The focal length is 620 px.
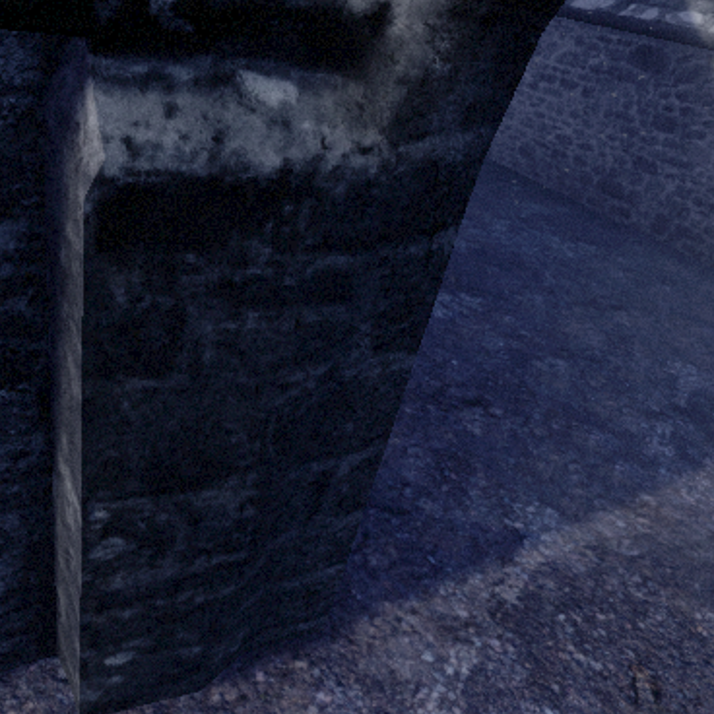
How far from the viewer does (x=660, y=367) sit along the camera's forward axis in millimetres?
6818

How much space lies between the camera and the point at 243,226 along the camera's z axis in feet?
5.27

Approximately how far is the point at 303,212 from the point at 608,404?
495 centimetres

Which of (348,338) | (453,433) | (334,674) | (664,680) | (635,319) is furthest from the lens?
(635,319)

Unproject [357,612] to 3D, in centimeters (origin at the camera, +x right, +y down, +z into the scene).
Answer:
(-2, 137, 349)

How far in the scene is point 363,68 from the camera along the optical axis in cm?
166

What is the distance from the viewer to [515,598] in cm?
388

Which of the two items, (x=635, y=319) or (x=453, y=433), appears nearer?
(x=453, y=433)

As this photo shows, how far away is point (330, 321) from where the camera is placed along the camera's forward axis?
1.97m

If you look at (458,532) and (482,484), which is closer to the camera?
(458,532)

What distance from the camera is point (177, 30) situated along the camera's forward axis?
142cm

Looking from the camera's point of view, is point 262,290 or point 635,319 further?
point 635,319

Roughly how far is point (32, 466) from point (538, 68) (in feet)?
39.5

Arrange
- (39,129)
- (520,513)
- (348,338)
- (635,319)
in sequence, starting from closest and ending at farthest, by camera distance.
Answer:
(39,129)
(348,338)
(520,513)
(635,319)

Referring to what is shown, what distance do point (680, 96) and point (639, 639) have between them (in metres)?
8.78

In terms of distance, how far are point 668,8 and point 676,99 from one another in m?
1.39

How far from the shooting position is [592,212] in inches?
439

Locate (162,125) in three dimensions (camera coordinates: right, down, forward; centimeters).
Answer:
(-47, -56, 141)

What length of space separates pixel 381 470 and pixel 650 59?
29.4 ft

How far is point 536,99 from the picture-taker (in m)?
11.9

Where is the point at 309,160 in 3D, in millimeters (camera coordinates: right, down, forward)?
(-134, -527, 1621)

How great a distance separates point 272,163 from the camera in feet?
5.16

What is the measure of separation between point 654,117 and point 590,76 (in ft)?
4.63
